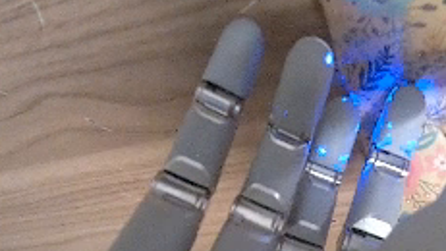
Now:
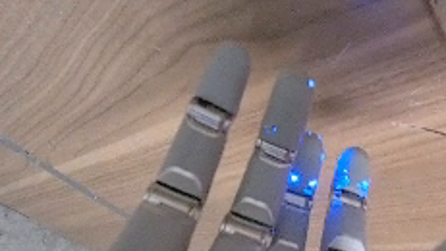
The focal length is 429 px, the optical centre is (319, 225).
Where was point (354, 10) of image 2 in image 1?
hidden
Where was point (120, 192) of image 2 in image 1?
out of view
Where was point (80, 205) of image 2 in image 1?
out of view
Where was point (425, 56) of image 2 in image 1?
hidden
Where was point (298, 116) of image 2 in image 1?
moved
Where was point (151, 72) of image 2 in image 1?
out of view
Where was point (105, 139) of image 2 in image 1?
out of view
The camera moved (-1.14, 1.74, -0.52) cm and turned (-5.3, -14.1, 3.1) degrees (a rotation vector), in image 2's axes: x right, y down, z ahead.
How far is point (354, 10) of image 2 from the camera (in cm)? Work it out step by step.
In image 1: hidden, so can't triangulate
Depth by eye ~ 17.7 cm
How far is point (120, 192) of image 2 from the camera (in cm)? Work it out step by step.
In image 1: out of view, so can't triangulate
Depth by eye ~ 41.7 cm
